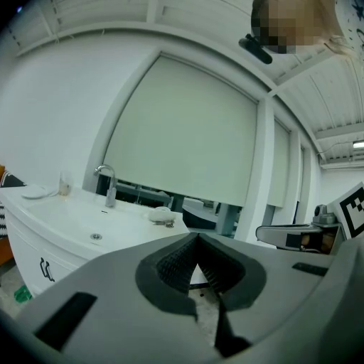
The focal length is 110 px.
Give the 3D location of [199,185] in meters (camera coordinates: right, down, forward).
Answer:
(0.164, 0.037, 1.005)

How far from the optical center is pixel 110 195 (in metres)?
0.59

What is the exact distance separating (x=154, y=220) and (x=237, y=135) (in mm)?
1216

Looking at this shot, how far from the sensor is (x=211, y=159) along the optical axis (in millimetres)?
1025

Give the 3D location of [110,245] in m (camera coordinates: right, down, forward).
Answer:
(-0.261, 0.229, 0.327)

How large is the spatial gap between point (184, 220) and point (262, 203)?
115.2cm

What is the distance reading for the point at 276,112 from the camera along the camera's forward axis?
46.78 inches

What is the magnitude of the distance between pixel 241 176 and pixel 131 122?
1267 millimetres

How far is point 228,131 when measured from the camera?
3.491 feet

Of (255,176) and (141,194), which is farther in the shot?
(141,194)

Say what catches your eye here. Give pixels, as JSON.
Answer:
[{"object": "vanity", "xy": [73, 231]}]

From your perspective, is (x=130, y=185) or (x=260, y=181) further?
(x=130, y=185)

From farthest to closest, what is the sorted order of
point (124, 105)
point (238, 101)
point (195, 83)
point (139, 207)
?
point (238, 101) → point (195, 83) → point (124, 105) → point (139, 207)

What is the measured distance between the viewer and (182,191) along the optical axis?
3.185 feet

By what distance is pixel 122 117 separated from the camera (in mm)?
834

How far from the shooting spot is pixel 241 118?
1106mm

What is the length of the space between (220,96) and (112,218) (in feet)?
5.20

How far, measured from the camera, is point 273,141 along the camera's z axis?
1061 mm
